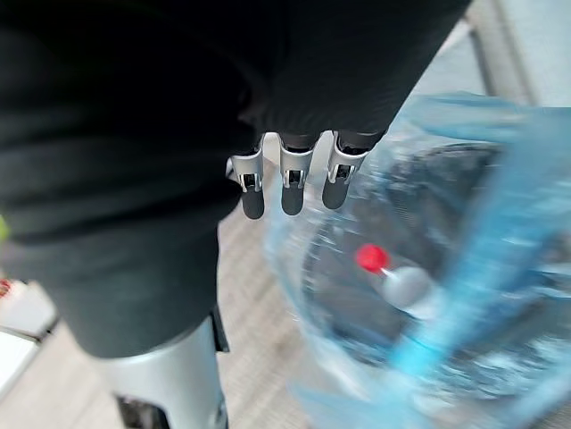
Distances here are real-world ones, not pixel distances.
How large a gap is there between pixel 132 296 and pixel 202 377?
0.102 ft

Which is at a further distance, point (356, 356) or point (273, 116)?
point (356, 356)

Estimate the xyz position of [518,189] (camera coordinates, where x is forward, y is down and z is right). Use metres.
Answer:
(0.107, -0.014, 0.097)

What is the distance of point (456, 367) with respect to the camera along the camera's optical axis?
120 mm

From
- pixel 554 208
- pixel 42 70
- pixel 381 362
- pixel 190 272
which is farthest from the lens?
pixel 381 362

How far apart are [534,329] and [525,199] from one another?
0.053 meters

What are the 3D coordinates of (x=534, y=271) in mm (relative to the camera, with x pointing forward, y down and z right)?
(105, 18, 102)

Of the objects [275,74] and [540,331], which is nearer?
[275,74]

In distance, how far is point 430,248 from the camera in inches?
6.37

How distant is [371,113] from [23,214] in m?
0.073

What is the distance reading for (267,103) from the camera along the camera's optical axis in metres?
0.057

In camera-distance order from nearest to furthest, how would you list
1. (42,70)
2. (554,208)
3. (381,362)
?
1. (42,70)
2. (554,208)
3. (381,362)

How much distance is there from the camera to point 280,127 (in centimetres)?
6.8

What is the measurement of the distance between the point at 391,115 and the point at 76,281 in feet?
0.262

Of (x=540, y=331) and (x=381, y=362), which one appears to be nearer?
(x=540, y=331)

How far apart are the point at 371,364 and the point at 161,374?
5.11 inches

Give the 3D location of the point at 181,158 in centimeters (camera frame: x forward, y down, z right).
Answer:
(4.8, -1.2, -1.7)

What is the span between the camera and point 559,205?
10.0 centimetres

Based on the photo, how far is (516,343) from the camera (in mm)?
110

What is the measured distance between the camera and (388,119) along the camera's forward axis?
70mm

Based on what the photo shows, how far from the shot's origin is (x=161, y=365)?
0.061 m

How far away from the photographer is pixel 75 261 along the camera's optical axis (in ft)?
0.157

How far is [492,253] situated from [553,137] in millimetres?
92
